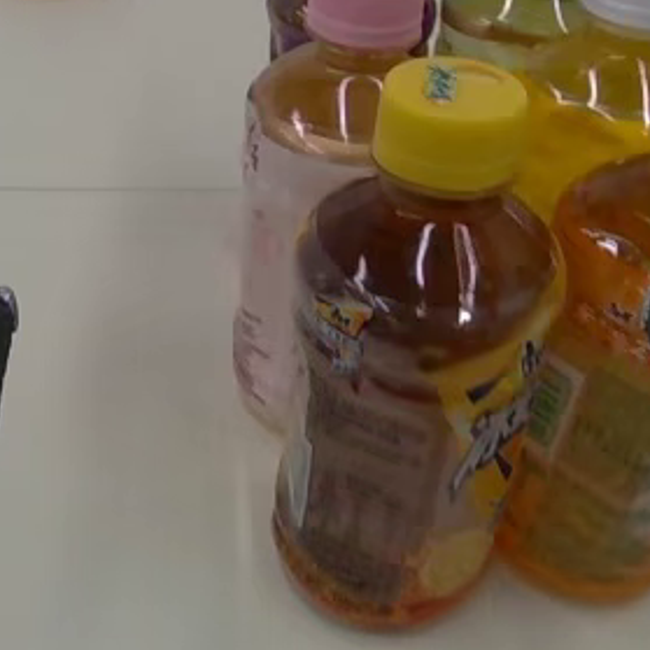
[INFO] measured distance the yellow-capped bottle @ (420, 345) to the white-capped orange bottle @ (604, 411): 5.6 cm
